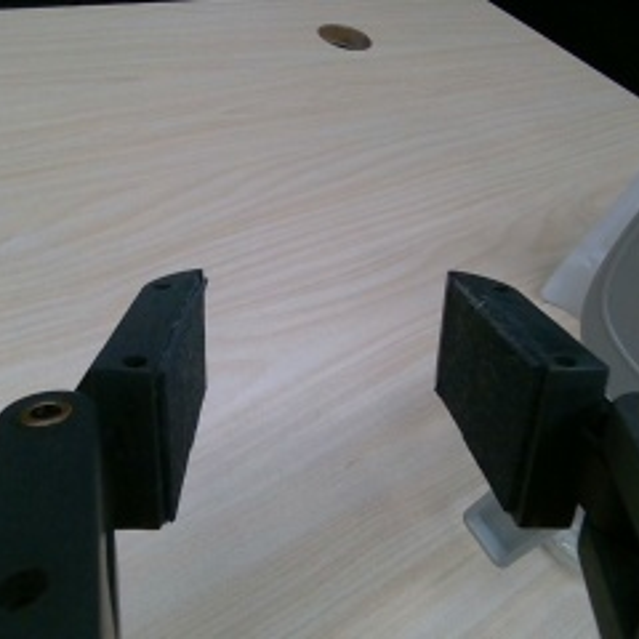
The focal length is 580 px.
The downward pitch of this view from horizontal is 47°.
